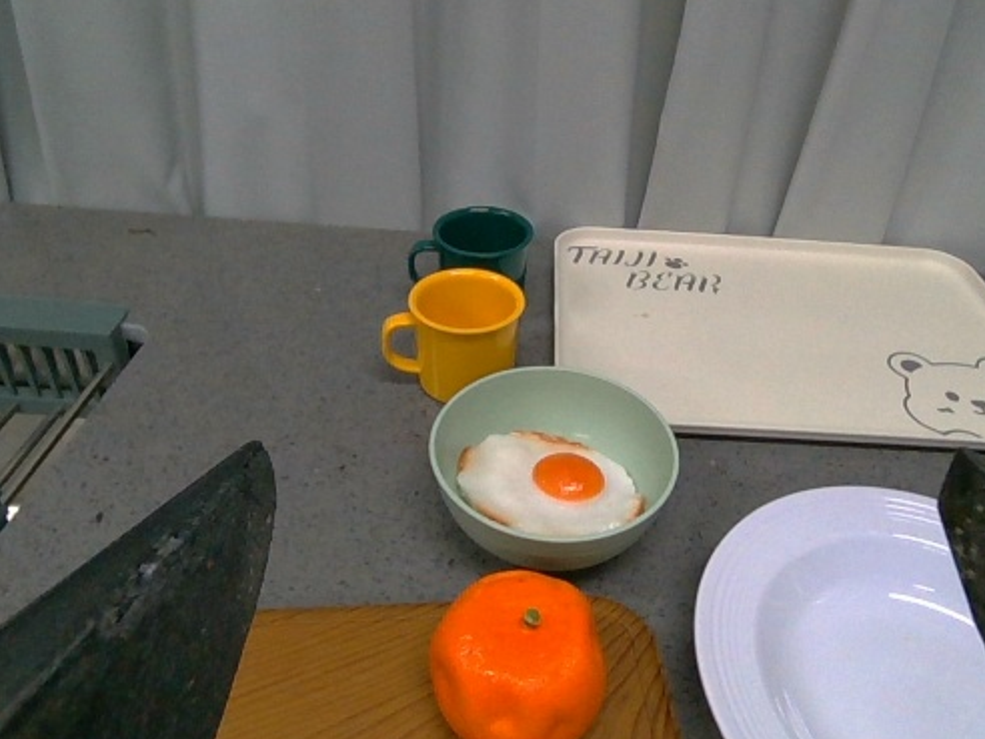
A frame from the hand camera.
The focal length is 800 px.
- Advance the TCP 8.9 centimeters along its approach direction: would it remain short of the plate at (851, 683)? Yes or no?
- Yes
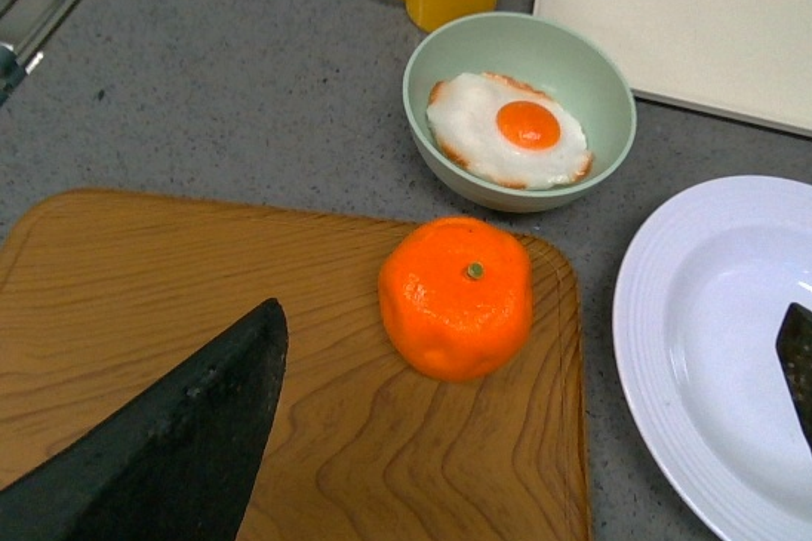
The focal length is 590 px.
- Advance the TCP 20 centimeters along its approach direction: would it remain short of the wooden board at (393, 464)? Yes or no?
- No
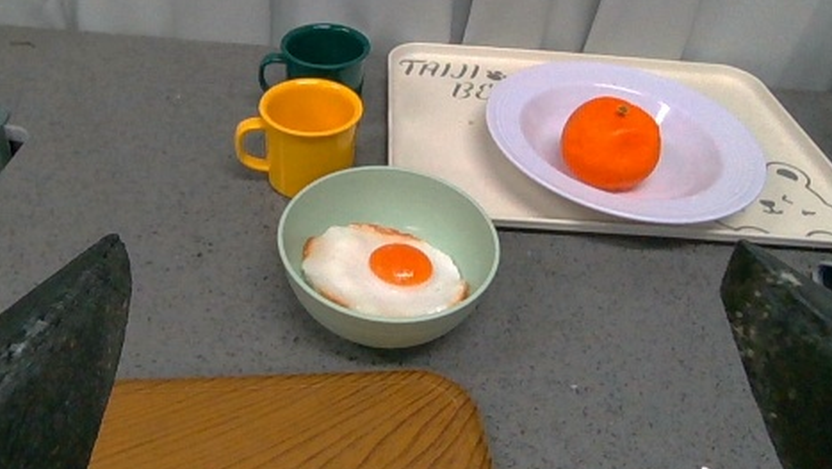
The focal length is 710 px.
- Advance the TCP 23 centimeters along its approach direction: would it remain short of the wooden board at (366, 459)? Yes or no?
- No
